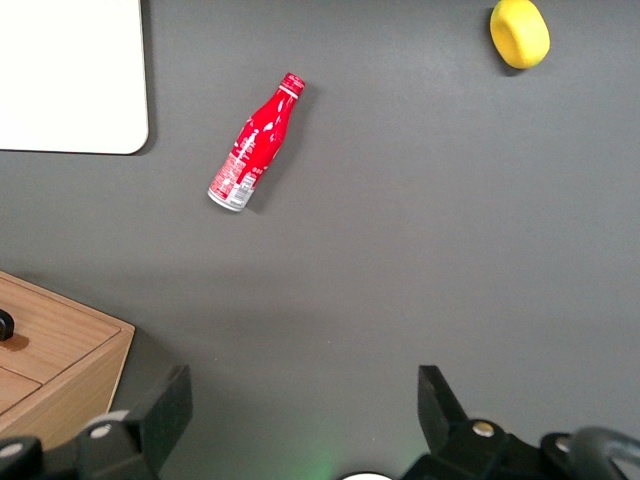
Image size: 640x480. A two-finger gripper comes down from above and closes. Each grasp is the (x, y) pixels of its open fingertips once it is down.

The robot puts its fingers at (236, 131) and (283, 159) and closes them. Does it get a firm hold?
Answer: Yes

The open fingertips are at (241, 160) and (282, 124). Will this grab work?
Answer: No

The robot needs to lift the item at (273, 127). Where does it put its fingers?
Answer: [[238, 127], [284, 157]]

